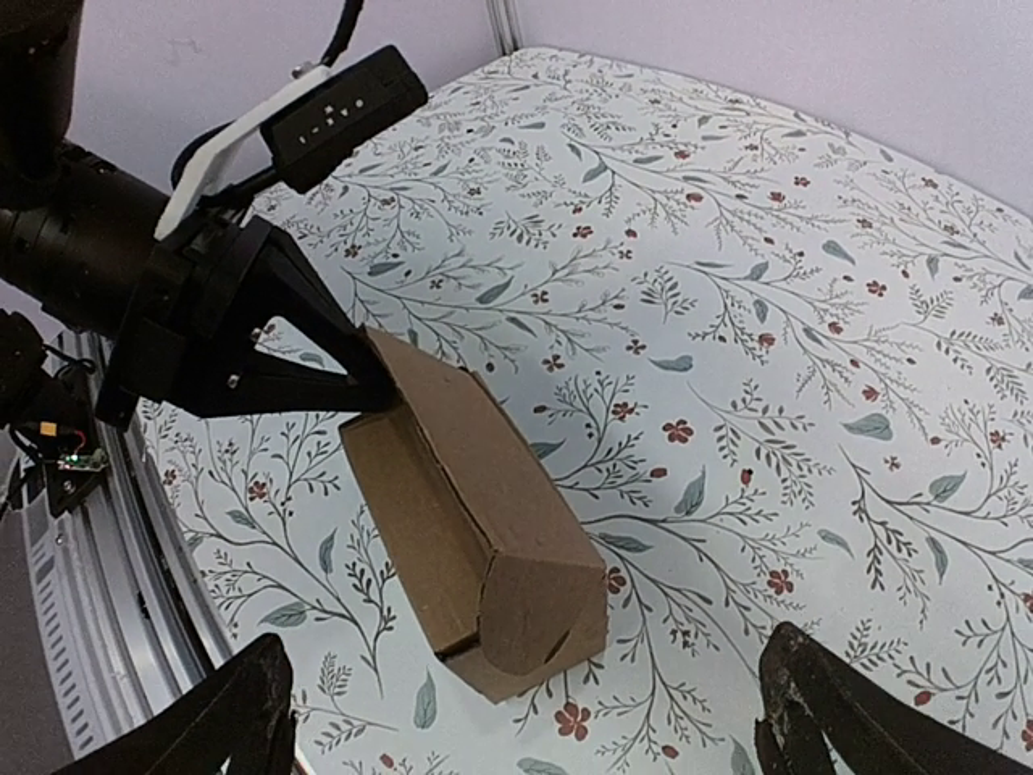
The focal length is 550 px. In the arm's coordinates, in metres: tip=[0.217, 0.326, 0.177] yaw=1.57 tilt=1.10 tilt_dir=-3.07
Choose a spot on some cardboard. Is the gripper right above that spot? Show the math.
Cardboard: pixel (496, 561)
Where the gripper would land: (577, 715)
Error right in the picture ~ -0.009 m
Error up in the picture ~ 0.031 m
Picture right, in the arm's axes = (cos(yaw), sin(yaw)) = (cos(1.57), sin(1.57)) = (0.001, 1.000)
Picture up, in the arm's axes = (-sin(yaw), cos(yaw)) = (-1.000, 0.001)
Move = error right * picture right + error up * picture up = -0.009 * (0.001, 1.000) + 0.031 * (-1.000, 0.001) = (-0.031, -0.009) m
New position = tip + move = (0.217, 0.326) + (-0.031, -0.009) = (0.186, 0.317) m
Length of the move = sqrt((-0.031)**2 + (-0.009)**2) = 0.032 m
Lined up (within 0.02 m)? 0.032 >= 0.02, so no
